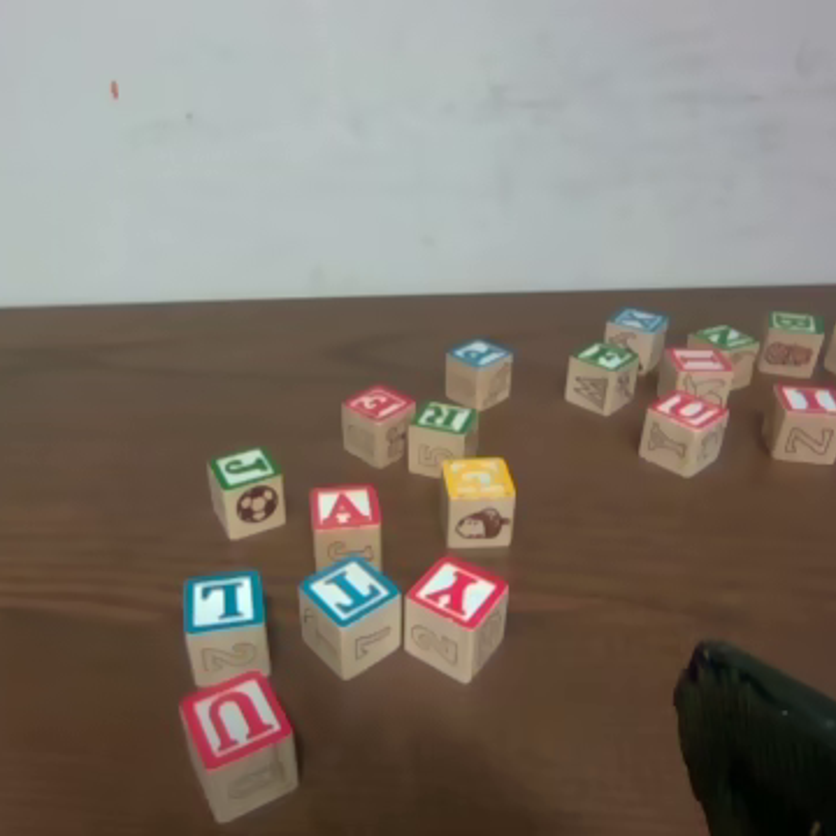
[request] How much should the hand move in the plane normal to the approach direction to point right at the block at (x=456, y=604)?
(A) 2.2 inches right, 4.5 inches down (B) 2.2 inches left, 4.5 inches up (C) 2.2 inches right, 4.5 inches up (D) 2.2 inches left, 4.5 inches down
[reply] A
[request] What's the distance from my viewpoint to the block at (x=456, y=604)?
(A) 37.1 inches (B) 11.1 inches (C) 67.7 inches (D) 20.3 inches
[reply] B
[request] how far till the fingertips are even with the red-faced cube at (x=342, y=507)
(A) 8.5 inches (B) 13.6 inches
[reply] A
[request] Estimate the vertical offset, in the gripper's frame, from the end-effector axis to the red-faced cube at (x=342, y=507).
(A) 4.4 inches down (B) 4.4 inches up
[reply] A
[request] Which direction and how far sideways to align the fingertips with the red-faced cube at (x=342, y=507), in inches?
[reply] 0.6 inches right.
